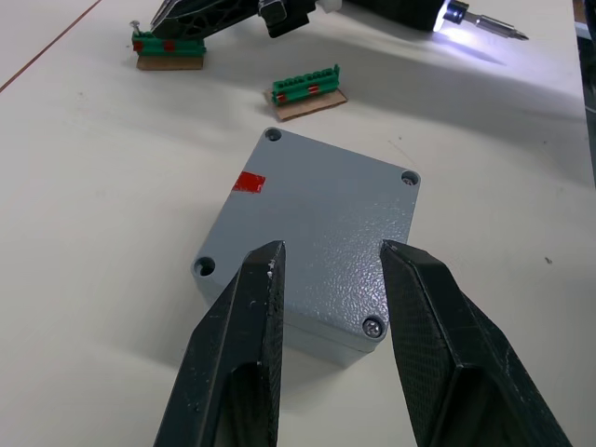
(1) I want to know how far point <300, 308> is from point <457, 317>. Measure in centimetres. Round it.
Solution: 6 cm.
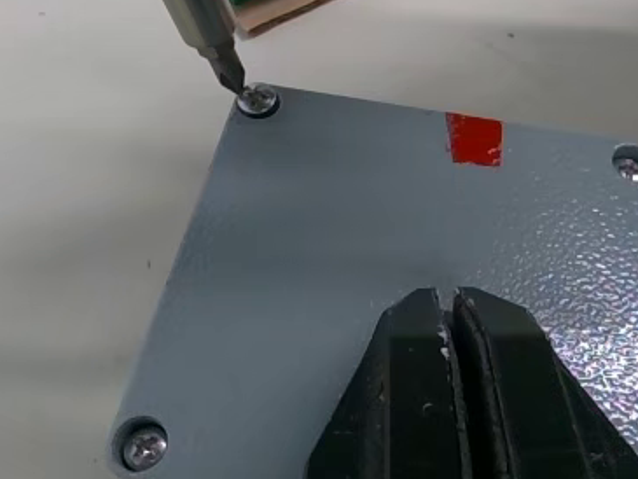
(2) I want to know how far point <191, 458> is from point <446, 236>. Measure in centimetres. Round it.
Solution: 5 cm.
